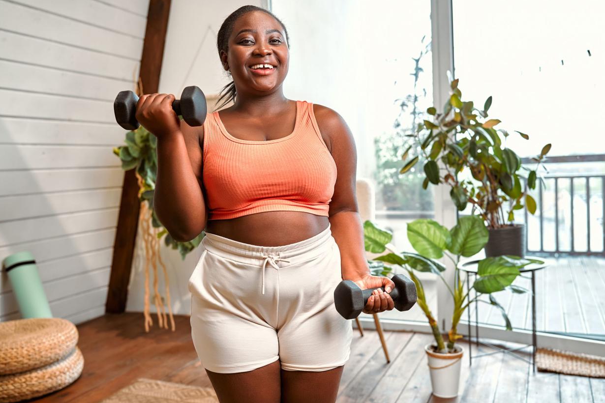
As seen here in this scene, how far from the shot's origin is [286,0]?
3298mm

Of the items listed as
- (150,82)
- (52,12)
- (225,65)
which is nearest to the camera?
(225,65)

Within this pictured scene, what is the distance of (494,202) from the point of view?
8.39ft

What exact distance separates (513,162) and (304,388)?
5.62ft

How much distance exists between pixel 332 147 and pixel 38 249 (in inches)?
105

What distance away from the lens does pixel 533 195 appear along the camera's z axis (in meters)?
2.89

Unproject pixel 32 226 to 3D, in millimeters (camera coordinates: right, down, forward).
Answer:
(-1541, 142, 3177)

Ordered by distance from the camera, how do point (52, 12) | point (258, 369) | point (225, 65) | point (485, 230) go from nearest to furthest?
point (258, 369), point (225, 65), point (485, 230), point (52, 12)

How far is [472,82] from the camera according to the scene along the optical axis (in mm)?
2940

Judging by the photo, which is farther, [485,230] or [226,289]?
[485,230]

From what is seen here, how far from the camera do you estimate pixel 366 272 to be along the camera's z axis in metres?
1.14

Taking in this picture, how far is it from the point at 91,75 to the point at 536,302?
2787mm

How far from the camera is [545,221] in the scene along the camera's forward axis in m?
2.90

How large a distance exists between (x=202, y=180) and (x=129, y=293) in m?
3.07

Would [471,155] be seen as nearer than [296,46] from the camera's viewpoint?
Yes

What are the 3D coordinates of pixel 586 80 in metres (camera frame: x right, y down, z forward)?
(1.36, -0.58, 2.67)

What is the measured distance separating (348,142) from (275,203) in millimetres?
229

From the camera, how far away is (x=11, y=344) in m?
2.45

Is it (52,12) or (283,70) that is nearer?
(283,70)

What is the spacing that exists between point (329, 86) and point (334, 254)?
2.26 m

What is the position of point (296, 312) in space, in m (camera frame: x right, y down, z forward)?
(-0.01, 0.21, 1.05)

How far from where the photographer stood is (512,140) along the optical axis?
9.41 feet

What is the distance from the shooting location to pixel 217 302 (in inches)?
40.6
